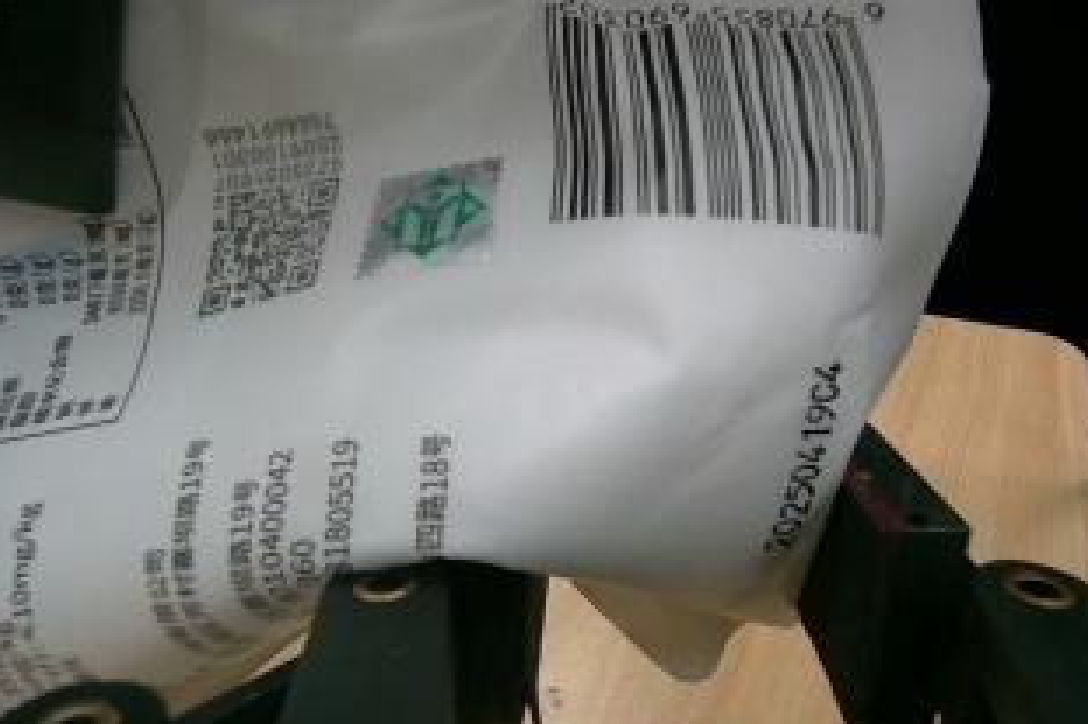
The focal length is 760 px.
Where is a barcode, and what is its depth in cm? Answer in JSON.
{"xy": [718, 120], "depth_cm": 6.8}
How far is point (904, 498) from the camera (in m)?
0.07
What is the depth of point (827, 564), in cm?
8.0
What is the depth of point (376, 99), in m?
0.07
